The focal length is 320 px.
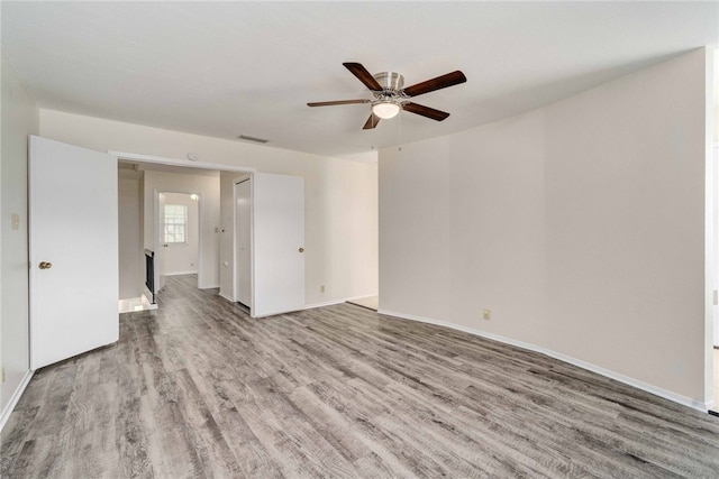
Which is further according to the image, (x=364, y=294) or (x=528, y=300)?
(x=364, y=294)

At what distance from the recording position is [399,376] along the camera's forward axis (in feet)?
9.18

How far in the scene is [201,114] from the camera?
3.46 meters

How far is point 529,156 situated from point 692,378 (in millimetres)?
2250

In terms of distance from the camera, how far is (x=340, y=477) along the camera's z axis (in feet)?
5.40

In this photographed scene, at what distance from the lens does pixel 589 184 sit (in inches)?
115

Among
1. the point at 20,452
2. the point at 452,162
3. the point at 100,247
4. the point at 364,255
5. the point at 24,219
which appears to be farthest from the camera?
the point at 364,255

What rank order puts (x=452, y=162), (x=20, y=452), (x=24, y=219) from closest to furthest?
(x=20, y=452), (x=24, y=219), (x=452, y=162)

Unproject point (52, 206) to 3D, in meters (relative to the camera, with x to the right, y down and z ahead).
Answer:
(-2.88, -0.31, 3.01)

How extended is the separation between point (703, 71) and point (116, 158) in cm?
530

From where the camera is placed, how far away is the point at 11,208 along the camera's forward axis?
2414 mm

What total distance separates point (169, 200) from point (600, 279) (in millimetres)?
9885

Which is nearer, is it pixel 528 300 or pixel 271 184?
pixel 528 300

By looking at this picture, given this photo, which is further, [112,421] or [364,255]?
[364,255]

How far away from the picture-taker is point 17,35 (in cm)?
206

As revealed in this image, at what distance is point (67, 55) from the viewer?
2.30 m

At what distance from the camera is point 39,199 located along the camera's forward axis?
2.91 m

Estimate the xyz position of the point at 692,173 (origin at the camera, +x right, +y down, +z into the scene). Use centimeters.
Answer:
(240, -48, 231)

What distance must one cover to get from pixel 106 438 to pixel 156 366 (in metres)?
1.12

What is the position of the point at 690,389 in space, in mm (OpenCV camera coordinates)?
(2379, 1082, 2309)

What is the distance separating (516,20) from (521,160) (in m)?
1.80

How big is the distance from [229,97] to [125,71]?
2.60ft

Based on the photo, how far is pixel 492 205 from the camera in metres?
3.73
